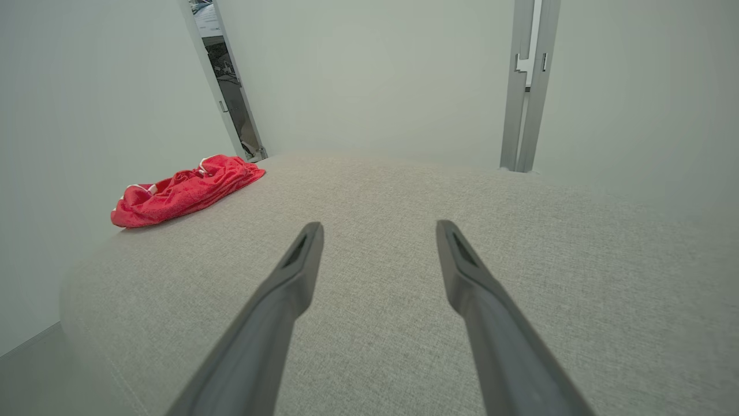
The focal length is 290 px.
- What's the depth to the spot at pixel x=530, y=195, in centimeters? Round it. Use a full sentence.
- The image puts the spot at pixel x=530, y=195 at a depth of 36 centimetres.
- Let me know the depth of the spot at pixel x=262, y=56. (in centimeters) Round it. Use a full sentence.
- The estimated depth of the spot at pixel x=262, y=56 from the camera is 100 centimetres.
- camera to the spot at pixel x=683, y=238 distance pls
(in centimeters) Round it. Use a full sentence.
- Measured from the camera, the spot at pixel x=683, y=238 is 26 centimetres away.
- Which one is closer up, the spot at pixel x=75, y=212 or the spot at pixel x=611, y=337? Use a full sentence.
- From the camera's viewpoint, the closer of the spot at pixel x=75, y=212 and the spot at pixel x=611, y=337 is the spot at pixel x=611, y=337.
